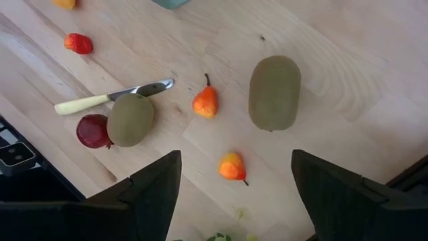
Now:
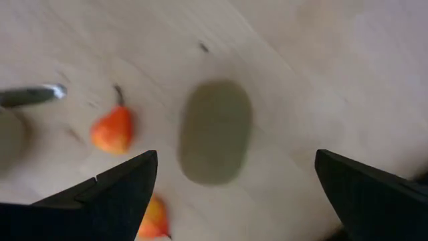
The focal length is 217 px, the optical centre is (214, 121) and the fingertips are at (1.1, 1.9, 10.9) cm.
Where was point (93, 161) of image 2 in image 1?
[192, 126]
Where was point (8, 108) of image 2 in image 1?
[145, 96]
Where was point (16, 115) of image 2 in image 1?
[149, 100]
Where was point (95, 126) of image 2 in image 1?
[195, 99]
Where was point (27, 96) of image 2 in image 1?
[152, 89]
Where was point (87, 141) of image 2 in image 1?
[188, 112]
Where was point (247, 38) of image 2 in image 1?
[294, 26]
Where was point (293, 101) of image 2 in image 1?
[337, 67]
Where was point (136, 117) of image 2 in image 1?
[219, 93]
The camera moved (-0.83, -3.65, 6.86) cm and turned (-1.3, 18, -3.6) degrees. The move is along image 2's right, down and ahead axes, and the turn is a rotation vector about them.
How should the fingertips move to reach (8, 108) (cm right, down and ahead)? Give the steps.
Match in image 1: (145, 96)
Lens distortion: small
Without the rotation = (145, 96) rotated by (1.3, -18, 3.6) degrees = (60, 79)
Shift in x = 60 − 8 = 52 px
Pixels from centre = 60 − 214 = -154 px
Depth = (focal length × move right − pixels from centre × move ahead) / shift = (217 × (-0.83) − (-154) × 6.86) / 52 = (-180.11 − (-1056.44)) / 52 = 876.33 / 52 = 16.9 cm
Right of the camera ≈ -16.3 cm
Down from the camera ≈ -1.1 cm
Offset = (right, down, depth) − fingertips = (-16.3, -1.1, 16.9) − (1.1, 1.9, 10.9) = (-17.4, -3.0, 6.0) cm
Would closing now pinch that exact spot? no
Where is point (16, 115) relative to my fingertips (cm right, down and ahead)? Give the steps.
Match in image 1: (149, 100)
Lens distortion: small
Without the rotation = (149, 100) rotated by (1.3, -18, 3.6) degrees = (66, 84)
Shift in x = 66 − 16 = 50 px
Pixels from centre = 66 − 214 = -148 px
Depth = (focal length × move right − pixels from centre × move ahead) / shift = (217 × (-0.83) − (-148) × 6.86) / 50 = (-180.11 − (-1015.28)) / 50 = 835.17 / 50 = 16.7 cm
Right of the camera ≈ -15.4 cm
Down from the camera ≈ -0.5 cm
Offset = (right, down, depth) − fingertips = (-15.4, -0.5, 16.7) − (1.1, 1.9, 10.9) = (-16.5, -2.4, 5.8) cm
Would closing now pinch that exact spot? no
